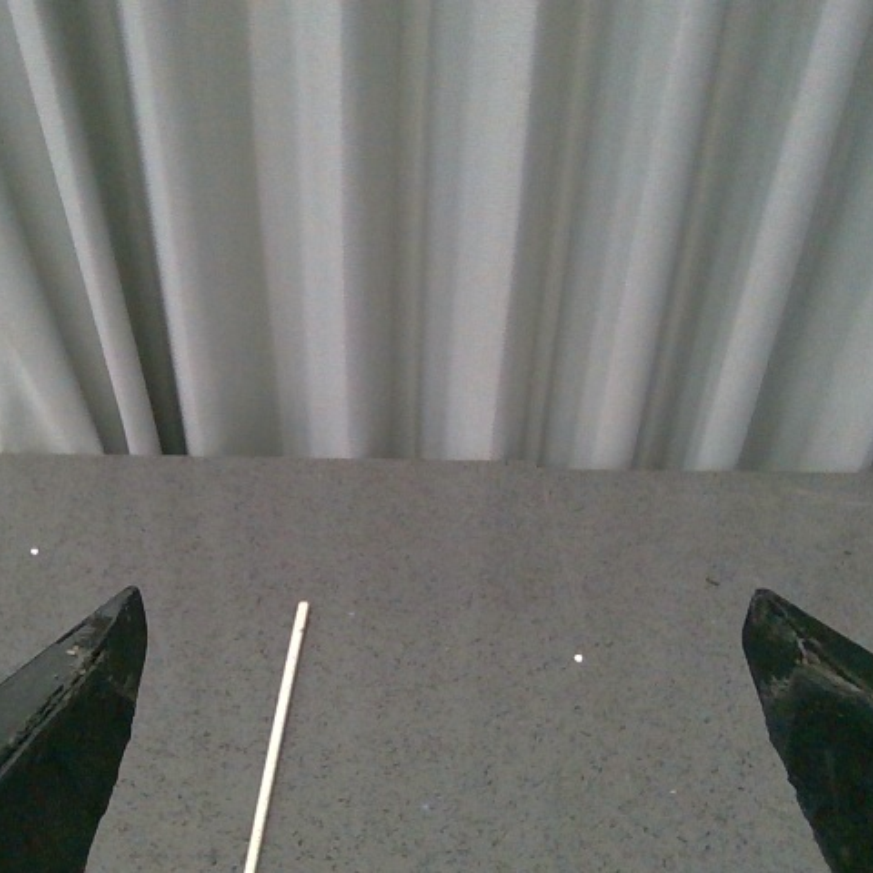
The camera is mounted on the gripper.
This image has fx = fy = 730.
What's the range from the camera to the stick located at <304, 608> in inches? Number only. 19.8
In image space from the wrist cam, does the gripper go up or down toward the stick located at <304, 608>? down
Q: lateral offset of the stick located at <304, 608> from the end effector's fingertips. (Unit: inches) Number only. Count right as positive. -2.2
